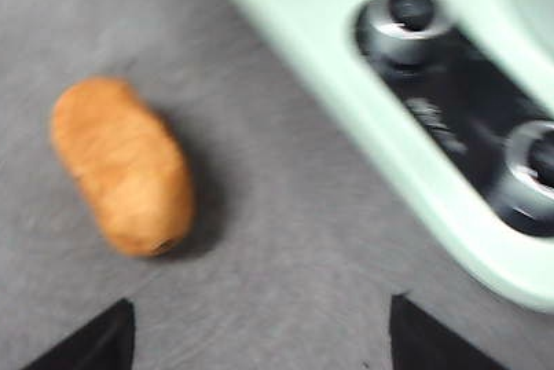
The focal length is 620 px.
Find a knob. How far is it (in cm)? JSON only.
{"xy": [406, 17], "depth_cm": 26.6}
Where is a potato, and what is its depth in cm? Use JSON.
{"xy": [125, 161], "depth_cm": 27.5}
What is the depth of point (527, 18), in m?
0.280
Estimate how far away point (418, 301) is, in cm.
29.0
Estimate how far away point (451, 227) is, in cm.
24.9
